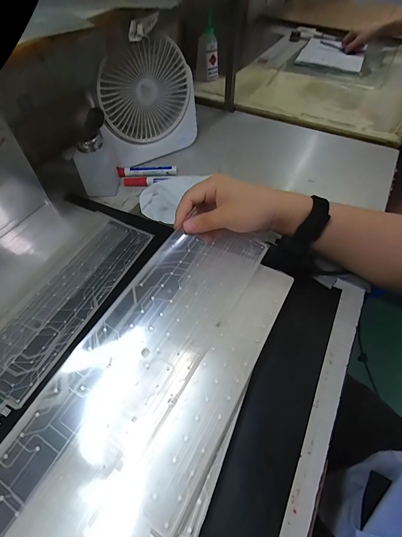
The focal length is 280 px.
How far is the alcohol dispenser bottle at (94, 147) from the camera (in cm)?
46.7
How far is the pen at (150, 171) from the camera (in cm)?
53.6
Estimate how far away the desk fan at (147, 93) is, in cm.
50.2
